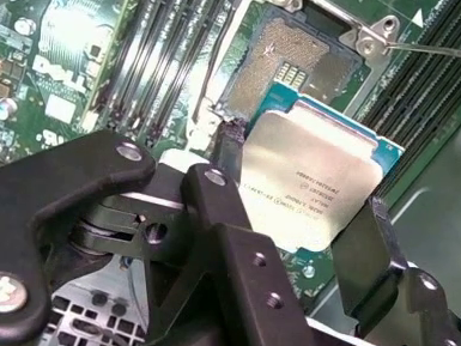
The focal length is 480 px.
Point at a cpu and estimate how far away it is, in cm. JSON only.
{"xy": [319, 177], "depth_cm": 14.7}
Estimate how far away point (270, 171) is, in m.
0.146
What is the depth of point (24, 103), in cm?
24.0
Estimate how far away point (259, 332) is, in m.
0.071
